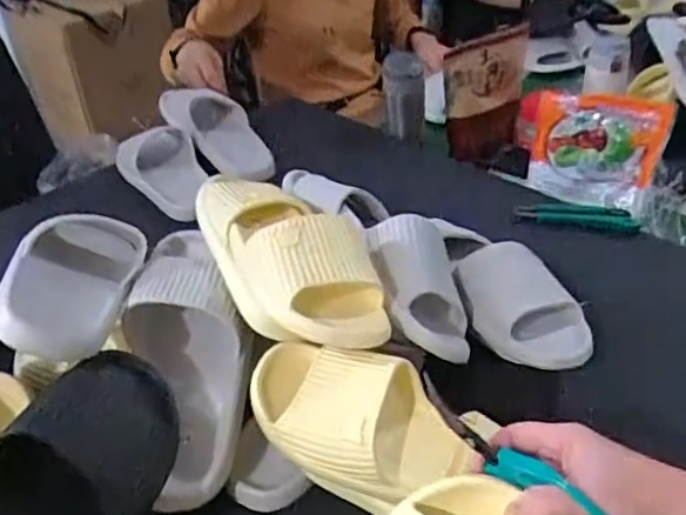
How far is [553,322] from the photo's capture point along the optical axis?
0.675 metres

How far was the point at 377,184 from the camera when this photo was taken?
1402 mm

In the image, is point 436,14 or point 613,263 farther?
point 436,14

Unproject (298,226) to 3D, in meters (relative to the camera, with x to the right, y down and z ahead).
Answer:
(-0.039, -0.027, 0.598)

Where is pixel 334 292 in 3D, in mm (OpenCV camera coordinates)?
(-7, 29, 573)

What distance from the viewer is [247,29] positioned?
158.8 cm

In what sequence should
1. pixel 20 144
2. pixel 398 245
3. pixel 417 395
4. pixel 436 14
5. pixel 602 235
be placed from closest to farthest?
1. pixel 417 395
2. pixel 398 245
3. pixel 602 235
4. pixel 20 144
5. pixel 436 14

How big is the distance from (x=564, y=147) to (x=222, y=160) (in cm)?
52.1

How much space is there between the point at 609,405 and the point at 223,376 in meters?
0.591

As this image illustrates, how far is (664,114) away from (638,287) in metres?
0.234

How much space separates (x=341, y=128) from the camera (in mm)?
1247

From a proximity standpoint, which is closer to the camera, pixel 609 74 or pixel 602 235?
pixel 602 235

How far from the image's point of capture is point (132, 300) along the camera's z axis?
626 millimetres

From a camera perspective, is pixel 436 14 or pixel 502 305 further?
pixel 436 14

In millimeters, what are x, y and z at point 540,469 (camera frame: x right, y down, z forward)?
(123, 132, 424)

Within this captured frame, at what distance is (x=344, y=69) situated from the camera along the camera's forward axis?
165.6 cm

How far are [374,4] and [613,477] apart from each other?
1472 millimetres

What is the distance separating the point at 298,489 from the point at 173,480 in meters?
0.104

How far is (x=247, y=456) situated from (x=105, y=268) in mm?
272

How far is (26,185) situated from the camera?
1.318m

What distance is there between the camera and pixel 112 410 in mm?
513

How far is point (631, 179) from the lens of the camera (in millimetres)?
970

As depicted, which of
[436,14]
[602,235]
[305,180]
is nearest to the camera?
[305,180]
